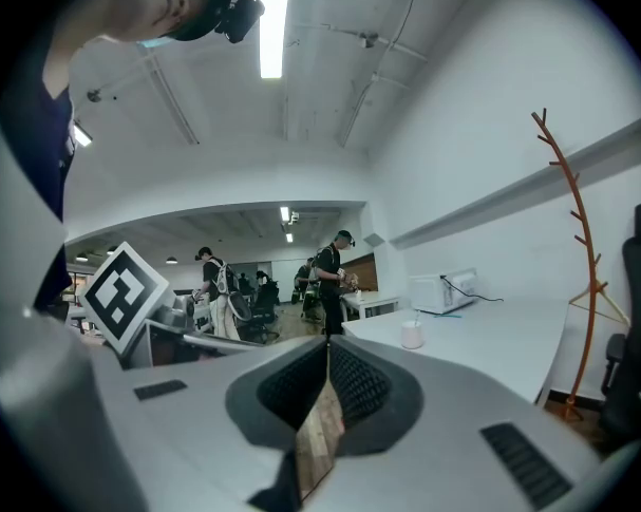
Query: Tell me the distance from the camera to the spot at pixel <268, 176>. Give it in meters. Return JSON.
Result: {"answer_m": 2.05}
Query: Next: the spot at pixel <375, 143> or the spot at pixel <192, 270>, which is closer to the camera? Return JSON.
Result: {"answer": "spot at pixel <375, 143>"}
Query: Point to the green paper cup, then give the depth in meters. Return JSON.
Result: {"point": null, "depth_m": null}
